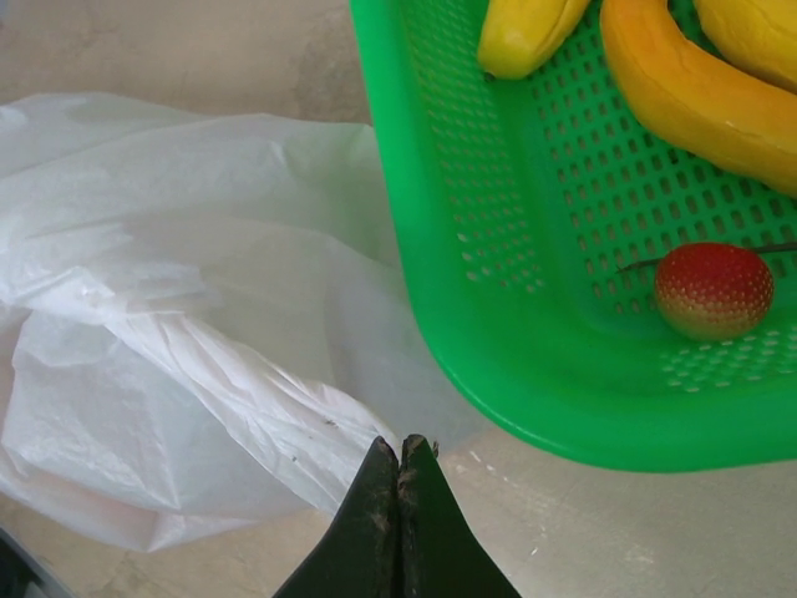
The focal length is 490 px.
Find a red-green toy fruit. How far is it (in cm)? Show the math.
Position in the image: (715, 287)
Edges: (714, 243), (714, 339)
Span in the image = 339 − 243 = 96 px
Real span ≈ 3.6 cm
Depth = focal length × real span ÷ span in the image = 490 × 3.6 ÷ 96 = 18.4 cm
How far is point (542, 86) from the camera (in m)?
0.243
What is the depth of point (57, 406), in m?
0.175
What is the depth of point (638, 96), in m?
0.200
